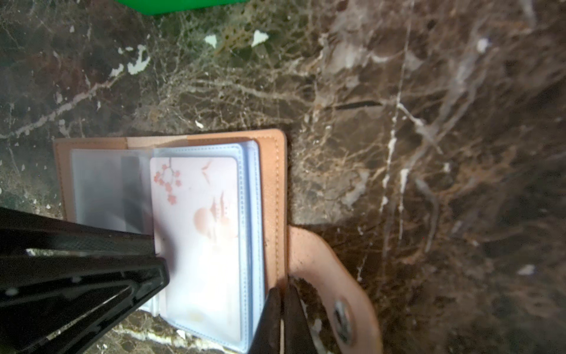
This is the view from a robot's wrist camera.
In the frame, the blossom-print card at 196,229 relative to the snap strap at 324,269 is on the left.
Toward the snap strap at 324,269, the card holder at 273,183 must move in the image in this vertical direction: down.
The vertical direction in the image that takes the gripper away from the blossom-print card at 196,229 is down.
